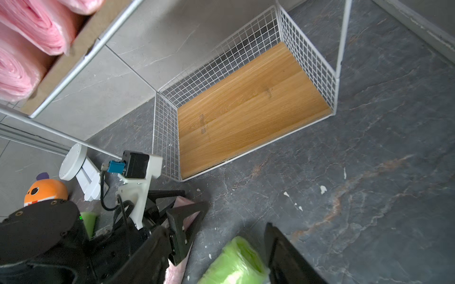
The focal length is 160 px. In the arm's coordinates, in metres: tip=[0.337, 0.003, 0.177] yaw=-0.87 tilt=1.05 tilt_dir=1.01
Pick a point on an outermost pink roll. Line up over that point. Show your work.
Outermost pink roll: at (46, 23)
Spot straight below the gripper: (276, 236)
Error right in the picture ≈ -0.080 m
Error up in the picture ≈ 0.116 m
Picture right, in the arm's axes = (cos(yaw), sin(yaw)) = (cos(-0.87), sin(-0.87)) = (0.645, -0.764)
Picture up, in the arm's axes = (-sin(yaw), cos(yaw)) = (0.764, 0.645)
Move = error right * picture right + error up * picture up = -0.080 * (0.645, -0.764) + 0.116 * (0.764, 0.645) = (0.037, 0.136) m
New position = tip + move = (0.337, 0.003) + (0.037, 0.136) = (0.374, 0.139) m
Length of the move = sqrt(0.037^2 + 0.136^2) = 0.141 m
Lined up already (within 0.02 m)? 0.141 >= 0.02, so no
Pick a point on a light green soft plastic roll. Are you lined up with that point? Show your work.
Light green soft plastic roll: at (237, 267)
Spot straight below the gripper: (276, 236)
Error right in the picture ≈ -0.043 m
Error up in the picture ≈ -0.032 m
Picture right, in the arm's axes = (cos(yaw), sin(yaw)) = (cos(-0.87), sin(-0.87)) = (0.645, -0.764)
Picture up, in the arm's axes = (-sin(yaw), cos(yaw)) = (0.764, 0.645)
Move = error right * picture right + error up * picture up = -0.043 * (0.645, -0.764) + (-0.032) * (0.764, 0.645) = (-0.052, 0.012) m
New position = tip + move = (0.337, 0.003) + (-0.052, 0.012) = (0.285, 0.015) m
Length of the move = sqrt((-0.052)^2 + 0.012^2) = 0.053 m
Lined up (within 0.02 m)? 0.053 >= 0.02, so no
